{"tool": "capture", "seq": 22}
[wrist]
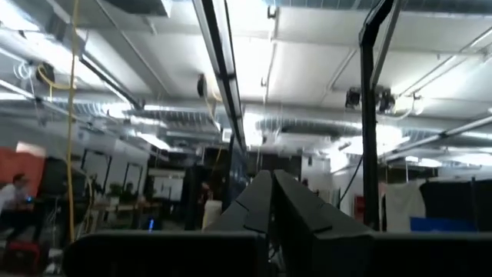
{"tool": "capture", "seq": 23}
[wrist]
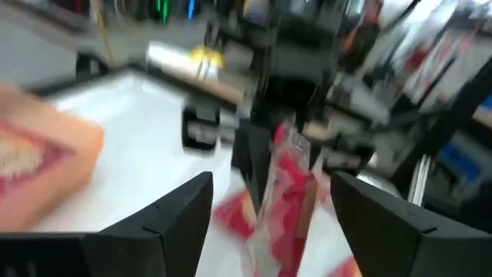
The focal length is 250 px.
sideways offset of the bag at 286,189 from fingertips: Right by 0.7 centimeters.
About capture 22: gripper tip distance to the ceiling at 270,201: 3.3 centimeters.
